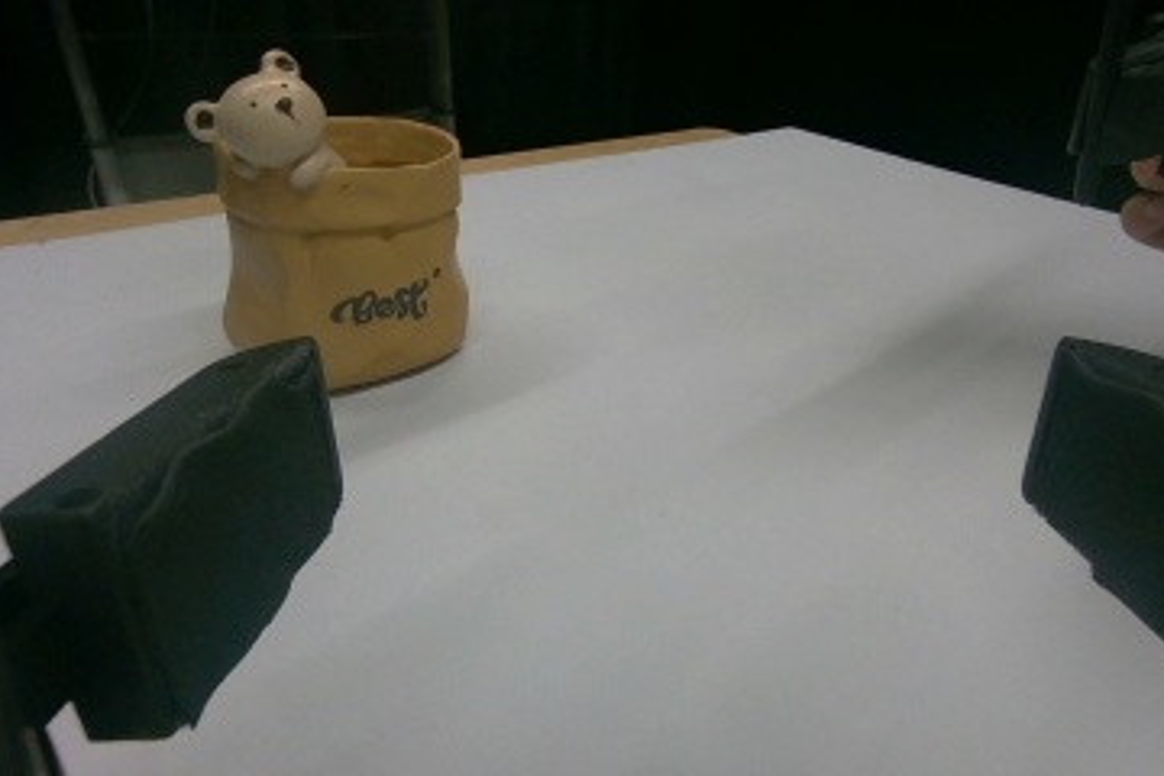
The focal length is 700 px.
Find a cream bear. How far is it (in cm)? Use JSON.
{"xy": [266, 121], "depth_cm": 18.7}
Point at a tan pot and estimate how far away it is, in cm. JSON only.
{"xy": [347, 279], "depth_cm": 22.2}
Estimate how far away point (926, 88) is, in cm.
108.1
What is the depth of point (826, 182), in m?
0.540
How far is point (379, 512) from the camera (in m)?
0.197
